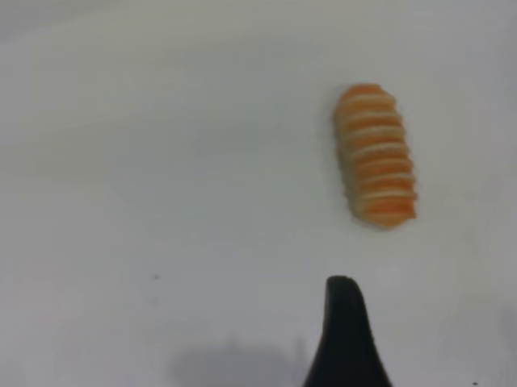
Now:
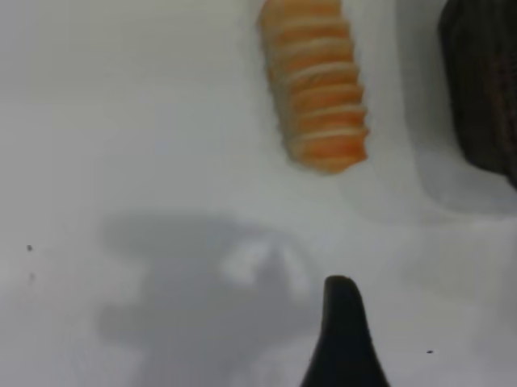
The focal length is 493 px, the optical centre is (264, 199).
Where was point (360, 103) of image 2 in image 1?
[410, 173]
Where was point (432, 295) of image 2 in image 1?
[478, 337]
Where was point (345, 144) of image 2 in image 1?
[397, 203]
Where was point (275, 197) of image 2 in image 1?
[341, 245]
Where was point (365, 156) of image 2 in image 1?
[415, 215]
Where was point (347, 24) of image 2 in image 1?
[400, 117]
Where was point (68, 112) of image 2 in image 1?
[190, 177]
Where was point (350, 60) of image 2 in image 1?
[402, 142]
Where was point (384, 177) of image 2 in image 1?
[433, 235]
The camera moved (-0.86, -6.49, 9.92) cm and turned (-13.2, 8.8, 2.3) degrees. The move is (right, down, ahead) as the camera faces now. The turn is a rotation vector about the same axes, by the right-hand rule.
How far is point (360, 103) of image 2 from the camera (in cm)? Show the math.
In image 1: (410, 173)
Lens distortion: small
Without the rotation = (410, 173) rotated by (13.2, -8.8, -2.3) degrees = (331, 54)
Shift in y = 54 - 103 = -49 px
Pixels from centre = 54 - 199 = -145 px
Depth = (focal length × move down - pixels from centre × move ahead) / shift = (493 × (-6.49) - (-145) × 9.92) / (-49) = (-3199.57 - (-1438.4)) / (-49) = -1761.17 / (-49) = 35.9 cm
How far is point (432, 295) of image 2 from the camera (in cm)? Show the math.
In image 1: (478, 337)
Lens distortion: small
Without the rotation = (478, 337) rotated by (13.2, -8.8, -2.3) degrees = (390, 209)
Shift in y = 209 - 295 = -86 px
Pixels from centre = 209 - 199 = 10 px
Depth = (focal length × move down - pixels from centre × move ahead) / shift = (493 × (-6.49) - 10 × 9.92) / (-86) = (-3199.57 - 99.2) / (-86) = -3298.77 / (-86) = 38.4 cm
